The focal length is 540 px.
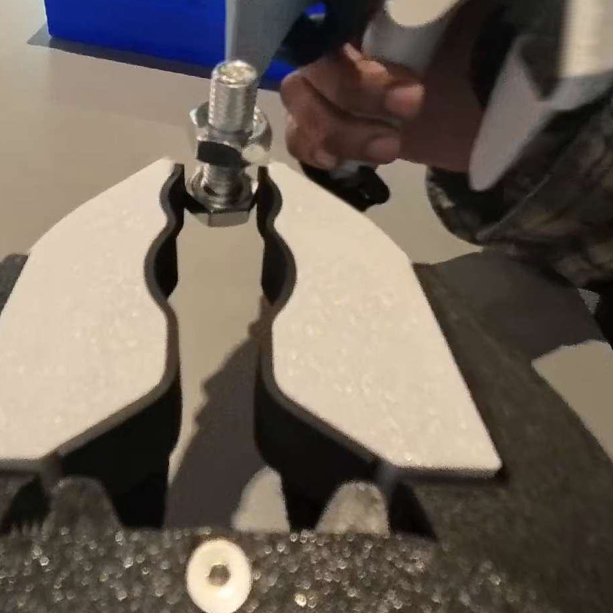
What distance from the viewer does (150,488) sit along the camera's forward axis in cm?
20.5

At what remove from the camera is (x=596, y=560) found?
0.217 ft

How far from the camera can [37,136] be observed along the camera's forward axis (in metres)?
0.33

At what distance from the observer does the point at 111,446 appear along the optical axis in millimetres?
68

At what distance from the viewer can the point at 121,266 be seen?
0.09 meters

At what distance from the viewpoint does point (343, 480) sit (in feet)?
0.24

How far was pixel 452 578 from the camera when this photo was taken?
0.190 feet

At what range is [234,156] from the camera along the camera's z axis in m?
0.11

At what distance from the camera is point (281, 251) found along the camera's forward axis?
0.10 meters
